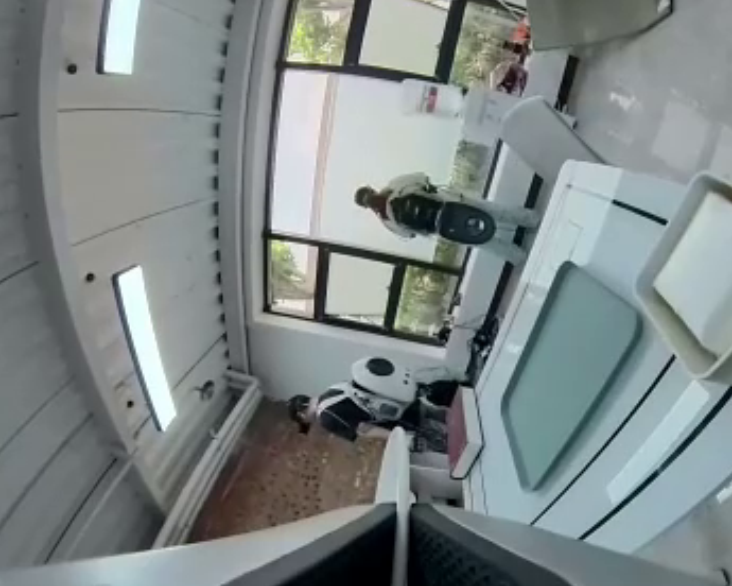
[request] So which is further, the spot at pixel x=624, y=209 or the spot at pixel x=344, y=274?
[reply] The spot at pixel x=344, y=274, it's more distant.
[request] Is the spot at pixel x=387, y=90 farther from the camera than the spot at pixel x=329, y=226? Yes or no?
[reply] no
[request] does the spot at pixel x=321, y=134 sit closer to the lens than the spot at pixel x=523, y=177 does
Yes or no?
[reply] no
[request] What depth does the camera see the spot at pixel x=461, y=196 at? Roughly is fine.
[reply] Looks like 2.7 metres.
